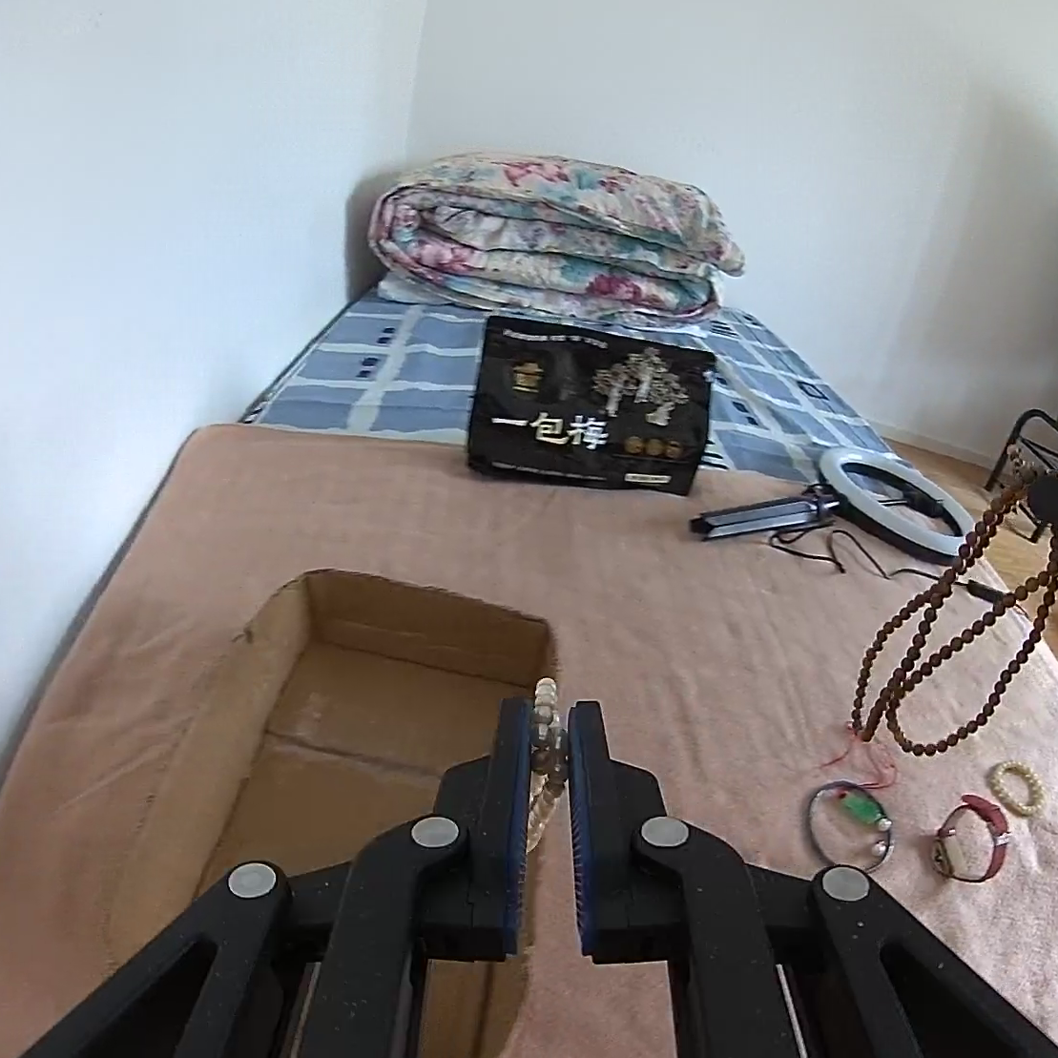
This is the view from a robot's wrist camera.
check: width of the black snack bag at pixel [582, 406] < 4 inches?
no

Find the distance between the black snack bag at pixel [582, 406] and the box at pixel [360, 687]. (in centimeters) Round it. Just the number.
34

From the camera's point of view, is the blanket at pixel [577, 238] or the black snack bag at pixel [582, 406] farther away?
blanket

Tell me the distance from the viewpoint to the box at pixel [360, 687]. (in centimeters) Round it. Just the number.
35

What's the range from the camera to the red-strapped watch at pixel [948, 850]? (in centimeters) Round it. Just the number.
30

